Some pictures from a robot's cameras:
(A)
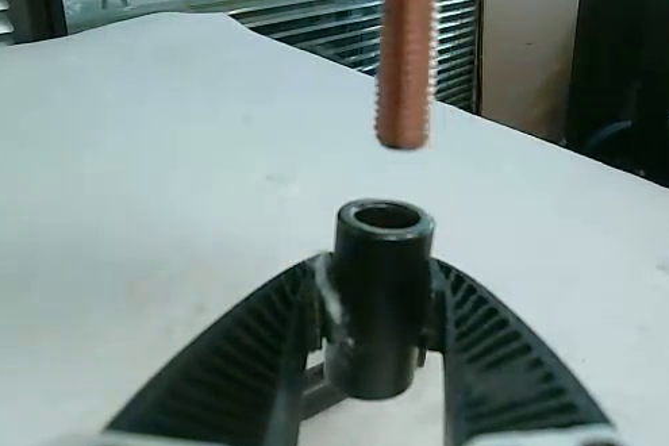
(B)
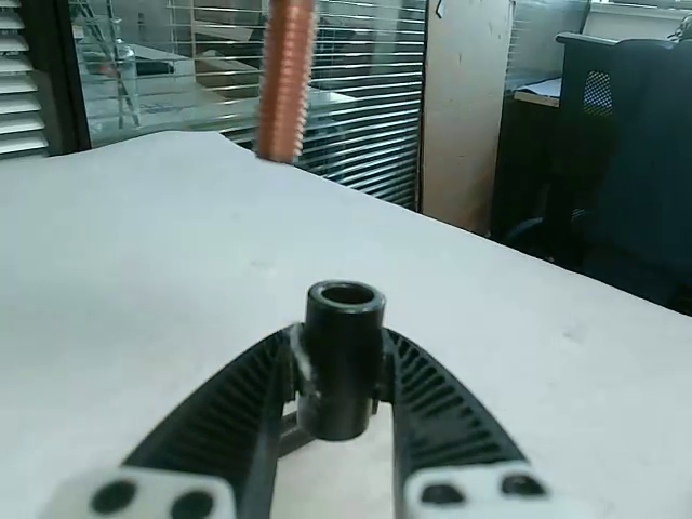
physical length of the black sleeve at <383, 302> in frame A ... 0.04 metres
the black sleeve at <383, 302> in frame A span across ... 0.02 metres
